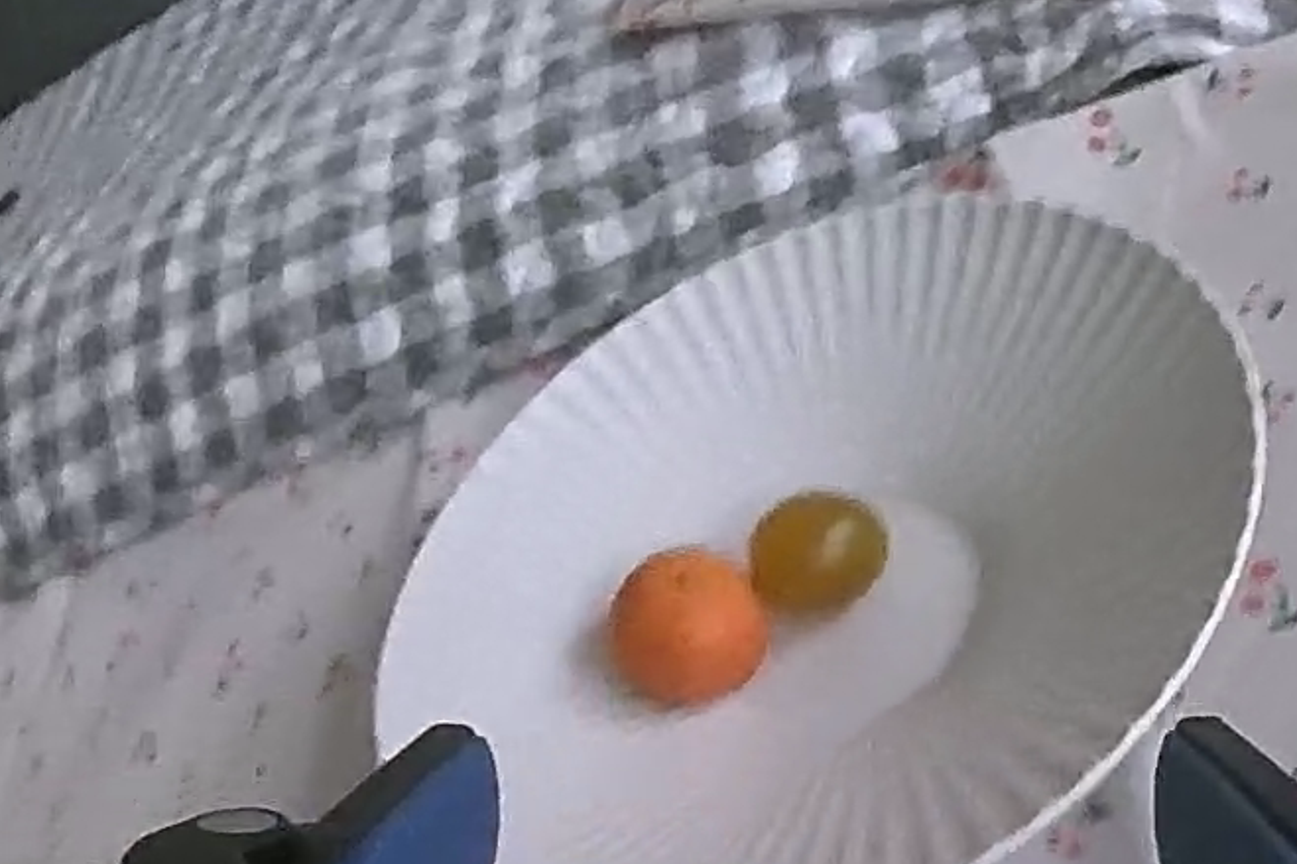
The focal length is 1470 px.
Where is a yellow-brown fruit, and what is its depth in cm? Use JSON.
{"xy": [815, 544], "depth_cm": 33.9}
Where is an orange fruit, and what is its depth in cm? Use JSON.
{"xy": [689, 626], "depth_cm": 33.0}
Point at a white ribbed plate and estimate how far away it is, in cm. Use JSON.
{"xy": [1024, 418], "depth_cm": 34.9}
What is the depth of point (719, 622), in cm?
33.1
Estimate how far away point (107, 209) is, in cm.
63.8
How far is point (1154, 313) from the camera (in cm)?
32.7
